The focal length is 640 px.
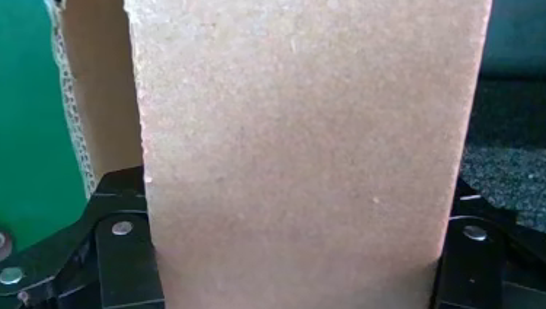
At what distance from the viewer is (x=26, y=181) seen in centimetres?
116.6

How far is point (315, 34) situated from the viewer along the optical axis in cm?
10.0

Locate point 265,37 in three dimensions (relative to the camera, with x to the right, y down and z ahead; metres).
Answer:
(-0.001, -0.019, 0.101)

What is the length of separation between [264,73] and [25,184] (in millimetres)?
1167

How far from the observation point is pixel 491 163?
1.132 feet

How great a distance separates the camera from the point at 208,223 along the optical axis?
119 mm

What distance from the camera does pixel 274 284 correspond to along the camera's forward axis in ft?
0.415

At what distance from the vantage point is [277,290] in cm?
12.7

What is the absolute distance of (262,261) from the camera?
0.124 meters

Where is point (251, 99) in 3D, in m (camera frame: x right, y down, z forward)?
(-0.004, -0.009, 0.106)

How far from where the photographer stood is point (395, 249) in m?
0.122

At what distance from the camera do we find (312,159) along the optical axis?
4.41 inches

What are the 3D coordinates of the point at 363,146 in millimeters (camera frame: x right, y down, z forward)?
(15, -1, 111)
